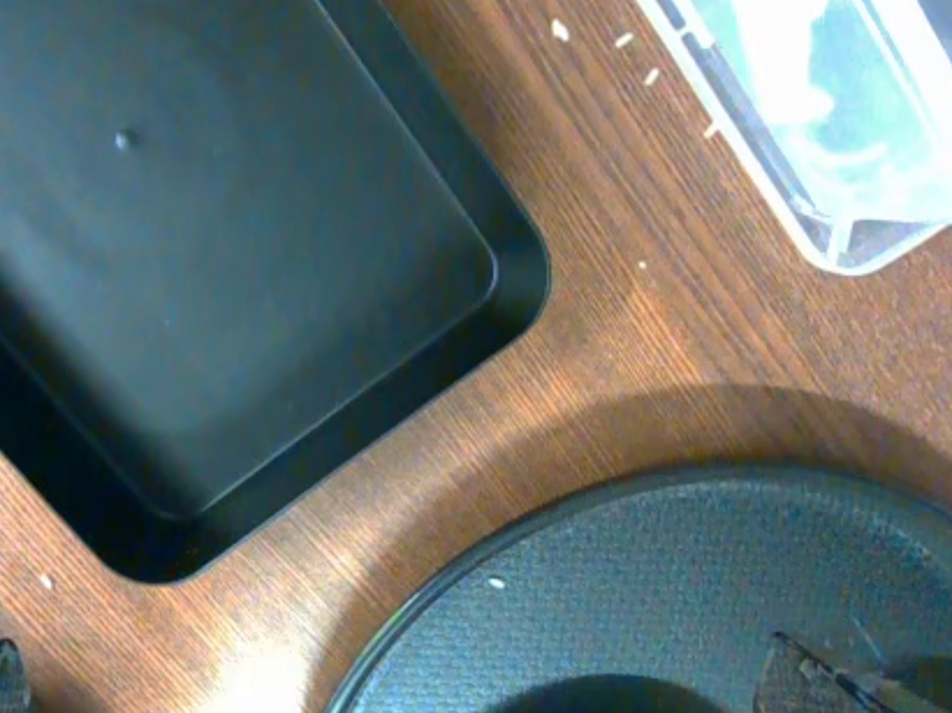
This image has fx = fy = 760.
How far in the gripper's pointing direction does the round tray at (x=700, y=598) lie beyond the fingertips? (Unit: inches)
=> 7.4 inches ahead.
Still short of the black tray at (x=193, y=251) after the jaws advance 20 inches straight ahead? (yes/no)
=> No.
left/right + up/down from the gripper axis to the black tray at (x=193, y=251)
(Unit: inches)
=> 3.1 inches left and 0.1 inches up to line up with the black tray at (x=193, y=251).
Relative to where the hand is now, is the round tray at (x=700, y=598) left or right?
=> Going by the photo, right.
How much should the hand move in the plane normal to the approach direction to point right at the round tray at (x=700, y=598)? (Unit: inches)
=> The in-plane displacement from the gripper axis to the round tray at (x=700, y=598) amounts to 5.2 inches right and 5.7 inches down.
